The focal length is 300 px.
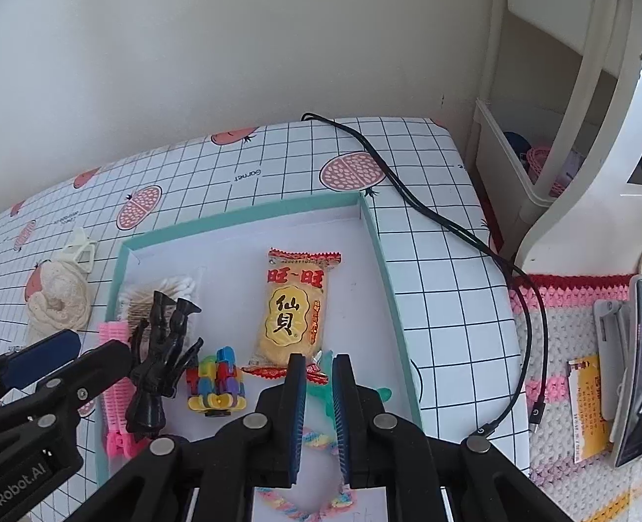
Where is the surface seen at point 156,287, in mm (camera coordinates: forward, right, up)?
(217, -132, -20)

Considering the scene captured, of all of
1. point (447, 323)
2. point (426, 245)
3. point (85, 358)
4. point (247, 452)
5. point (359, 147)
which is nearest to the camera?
point (247, 452)

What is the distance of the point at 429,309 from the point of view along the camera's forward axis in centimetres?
21.5

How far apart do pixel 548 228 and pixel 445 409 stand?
0.478 feet

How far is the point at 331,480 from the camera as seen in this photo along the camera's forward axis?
15.5cm

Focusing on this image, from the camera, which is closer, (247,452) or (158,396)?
(247,452)

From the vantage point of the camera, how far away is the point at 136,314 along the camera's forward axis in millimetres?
202

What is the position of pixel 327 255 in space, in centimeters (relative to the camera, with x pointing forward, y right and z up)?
(23.0, 0.5, 0.4)

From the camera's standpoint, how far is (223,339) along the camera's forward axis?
214 millimetres

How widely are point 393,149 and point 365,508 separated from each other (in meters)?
0.332

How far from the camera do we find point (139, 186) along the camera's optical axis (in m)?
0.344

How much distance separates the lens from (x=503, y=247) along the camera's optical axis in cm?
34.7

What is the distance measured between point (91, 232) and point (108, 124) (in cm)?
25.0

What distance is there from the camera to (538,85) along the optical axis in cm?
30.2

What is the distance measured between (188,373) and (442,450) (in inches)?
6.31

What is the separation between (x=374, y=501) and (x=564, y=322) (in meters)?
0.209

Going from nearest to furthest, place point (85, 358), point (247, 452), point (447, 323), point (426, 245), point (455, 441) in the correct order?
point (247, 452), point (85, 358), point (455, 441), point (447, 323), point (426, 245)

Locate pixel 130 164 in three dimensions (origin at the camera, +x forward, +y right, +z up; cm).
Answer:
(37.6, -28.4, 15.1)

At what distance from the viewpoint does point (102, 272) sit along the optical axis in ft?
0.898

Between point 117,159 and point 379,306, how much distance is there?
565mm

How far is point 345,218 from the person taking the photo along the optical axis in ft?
0.853

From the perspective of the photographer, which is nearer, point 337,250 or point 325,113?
point 337,250

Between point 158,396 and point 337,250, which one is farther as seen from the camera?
point 337,250
